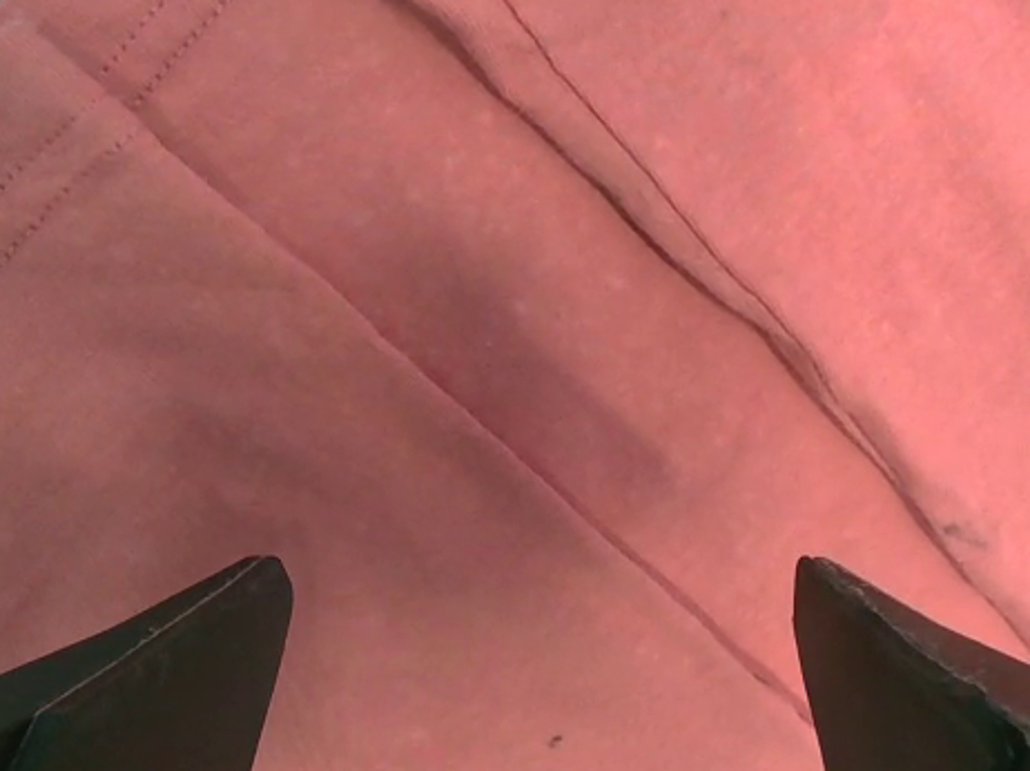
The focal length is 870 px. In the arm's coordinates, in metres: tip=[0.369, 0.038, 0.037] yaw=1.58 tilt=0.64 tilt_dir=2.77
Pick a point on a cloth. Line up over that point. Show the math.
Cloth: at (529, 264)
Going straight down, the gripper lands at: (507, 523)
Error right in the picture ≈ 0.005 m
Error up in the picture ≈ 0.051 m
Picture right, in the arm's axes = (cos(yaw), sin(yaw)) = (cos(1.58), sin(1.58)) = (-0.009, 1.000)
Picture up, in the arm's axes = (-sin(yaw), cos(yaw)) = (-1.000, -0.009)
Move = error right × picture right + error up × picture up = 0.005 × (-0.009, 1.000) + 0.051 × (-1.000, -0.009) = (-0.051, 0.005) m
Target = tip + move = (0.369, 0.038) + (-0.051, 0.005) = (0.318, 0.043) m
Distance to move = √((-0.051)² + 0.005²) = 0.051 m
Already lined up (within 0.02 m)? 0.051 ≥ 0.02, so no
